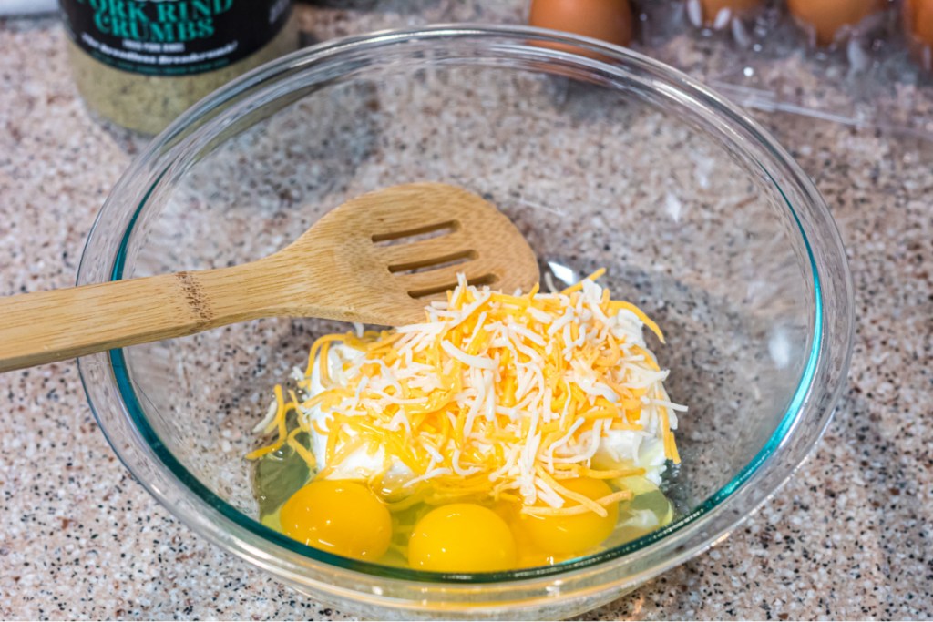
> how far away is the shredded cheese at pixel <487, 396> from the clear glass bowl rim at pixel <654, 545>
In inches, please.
3.2in
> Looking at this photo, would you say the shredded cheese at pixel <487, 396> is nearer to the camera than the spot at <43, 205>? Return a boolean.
true
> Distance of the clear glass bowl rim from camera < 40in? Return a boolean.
true
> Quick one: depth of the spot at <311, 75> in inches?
20.8in
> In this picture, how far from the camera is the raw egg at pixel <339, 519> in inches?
17.7in
